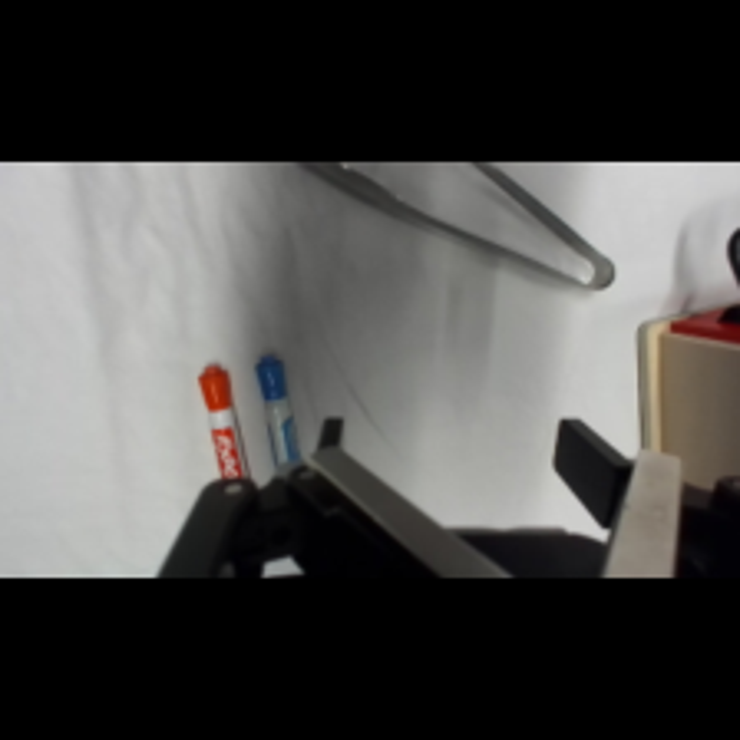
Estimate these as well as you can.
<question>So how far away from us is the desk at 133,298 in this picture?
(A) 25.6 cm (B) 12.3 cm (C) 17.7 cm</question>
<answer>A</answer>
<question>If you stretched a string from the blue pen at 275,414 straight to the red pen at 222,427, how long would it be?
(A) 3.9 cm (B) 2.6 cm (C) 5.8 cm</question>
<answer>A</answer>
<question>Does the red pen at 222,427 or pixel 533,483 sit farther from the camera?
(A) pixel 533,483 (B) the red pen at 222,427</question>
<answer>A</answer>
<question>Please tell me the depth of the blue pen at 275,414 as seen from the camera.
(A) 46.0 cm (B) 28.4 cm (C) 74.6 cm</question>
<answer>B</answer>
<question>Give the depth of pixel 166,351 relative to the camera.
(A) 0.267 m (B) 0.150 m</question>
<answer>A</answer>
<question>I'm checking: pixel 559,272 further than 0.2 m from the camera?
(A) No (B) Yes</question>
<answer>B</answer>
